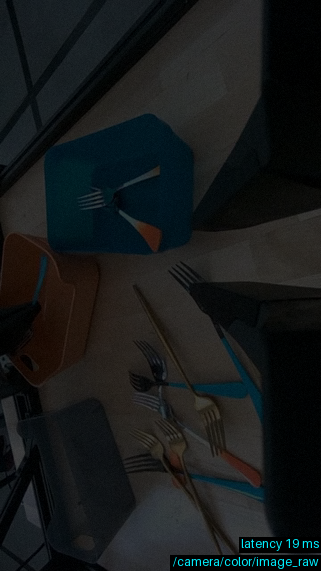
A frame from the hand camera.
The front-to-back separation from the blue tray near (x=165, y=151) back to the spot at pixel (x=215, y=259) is 1.8 inches.
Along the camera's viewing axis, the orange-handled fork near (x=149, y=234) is 10.8 inches out.
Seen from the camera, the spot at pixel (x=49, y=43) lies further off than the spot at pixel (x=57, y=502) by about 48.2 inches.
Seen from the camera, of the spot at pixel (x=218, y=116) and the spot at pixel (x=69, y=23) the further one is the spot at pixel (x=69, y=23).
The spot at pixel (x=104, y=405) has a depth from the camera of 17.8 inches.
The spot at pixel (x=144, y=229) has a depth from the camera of 11.2 inches.
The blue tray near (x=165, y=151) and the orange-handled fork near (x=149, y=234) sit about 3.0 inches from each other.
